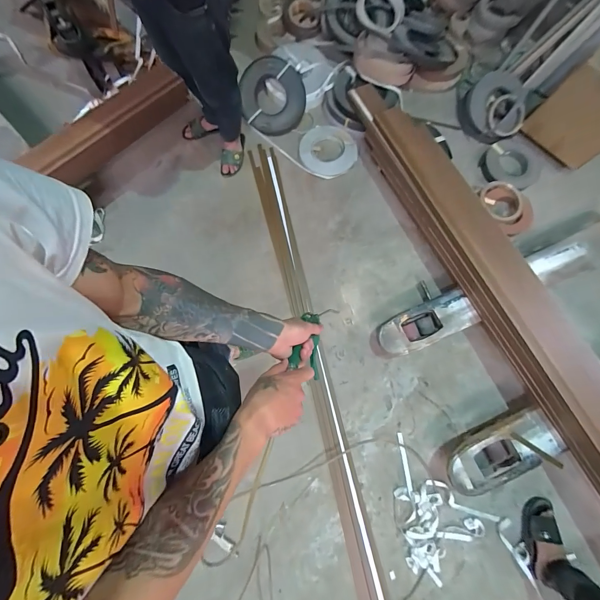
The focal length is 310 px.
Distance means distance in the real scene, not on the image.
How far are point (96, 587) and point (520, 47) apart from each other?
7.041 feet

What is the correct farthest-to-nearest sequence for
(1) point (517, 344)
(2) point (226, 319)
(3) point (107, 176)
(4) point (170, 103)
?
(3) point (107, 176), (1) point (517, 344), (4) point (170, 103), (2) point (226, 319)

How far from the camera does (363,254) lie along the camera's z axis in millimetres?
1392

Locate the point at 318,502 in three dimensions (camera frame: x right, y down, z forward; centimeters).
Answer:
(6.7, 74.9, 122.6)

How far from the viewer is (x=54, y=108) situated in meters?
1.480

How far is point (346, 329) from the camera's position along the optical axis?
1301 mm

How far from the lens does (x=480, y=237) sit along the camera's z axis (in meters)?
1.261

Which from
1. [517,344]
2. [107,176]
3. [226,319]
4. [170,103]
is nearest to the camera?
[226,319]

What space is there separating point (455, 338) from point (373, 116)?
3.290 feet

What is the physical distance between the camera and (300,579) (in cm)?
118.7

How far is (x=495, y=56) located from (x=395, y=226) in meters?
1.191

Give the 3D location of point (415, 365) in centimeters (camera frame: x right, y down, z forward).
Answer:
(48.3, 26.3, 132.5)

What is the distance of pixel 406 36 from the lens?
53.50 inches

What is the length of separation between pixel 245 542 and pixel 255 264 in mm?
1038

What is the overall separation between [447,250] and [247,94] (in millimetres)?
1228

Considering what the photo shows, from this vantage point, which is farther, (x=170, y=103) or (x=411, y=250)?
(x=411, y=250)

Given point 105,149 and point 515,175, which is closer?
point 105,149

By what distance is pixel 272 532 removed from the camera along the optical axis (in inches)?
46.18

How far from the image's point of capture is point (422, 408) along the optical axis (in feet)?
4.281

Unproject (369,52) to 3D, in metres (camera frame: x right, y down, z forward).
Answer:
(0.326, -1.161, 1.346)

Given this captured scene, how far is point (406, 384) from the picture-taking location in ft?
4.308

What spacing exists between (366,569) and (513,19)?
254.4 cm

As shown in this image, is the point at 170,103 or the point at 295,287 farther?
the point at 295,287
